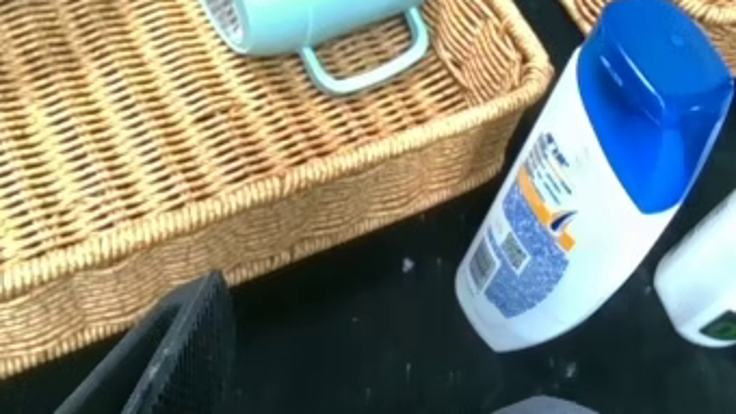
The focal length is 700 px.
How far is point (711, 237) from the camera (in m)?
0.312
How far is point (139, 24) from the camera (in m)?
0.342
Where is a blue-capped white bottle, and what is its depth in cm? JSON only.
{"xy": [607, 167], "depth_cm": 20.7}
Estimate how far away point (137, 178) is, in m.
0.309
